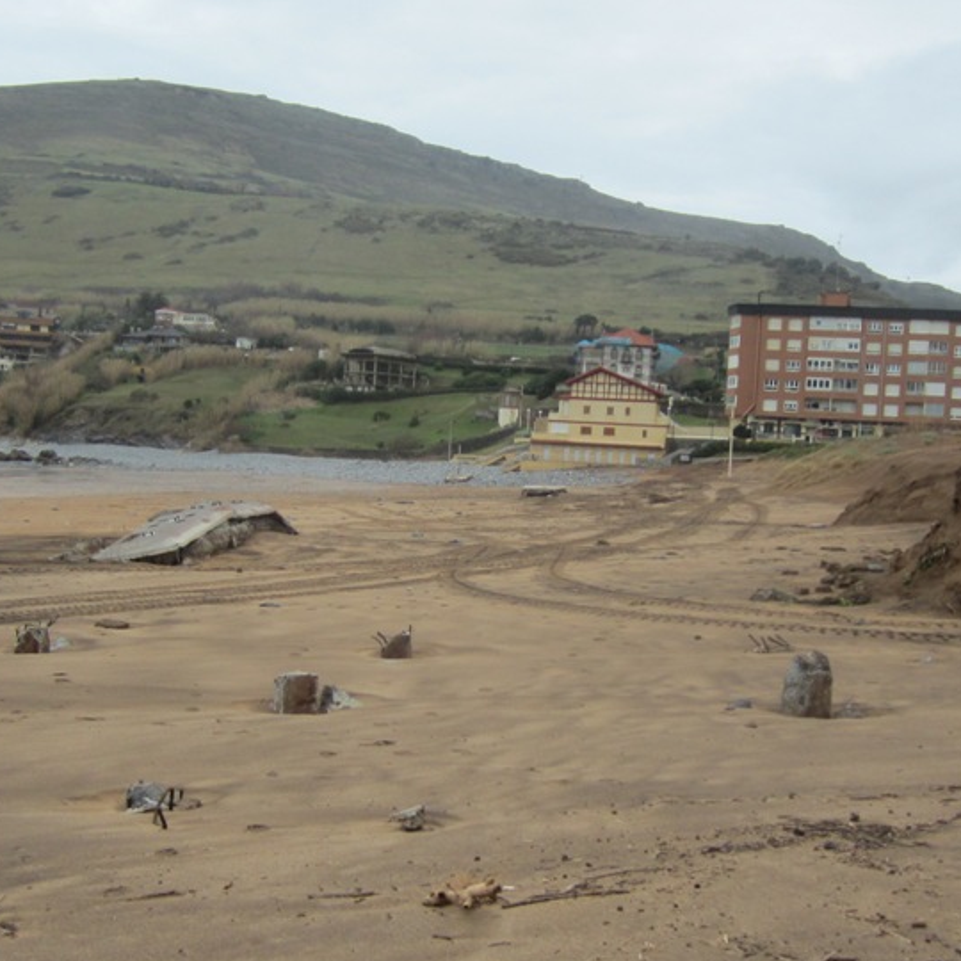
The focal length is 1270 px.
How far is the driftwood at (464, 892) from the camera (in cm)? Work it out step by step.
Endpoints: (423, 900), (504, 890)
Actual span ~ 24.8 cm
Span in the image = sqrt((504 - 423)**2 + (900 - 890)**2) = 82 px
Distance from the camera = focal length * actual span / span in the image = 1270 * 24.8 / 82 = 384.1 cm
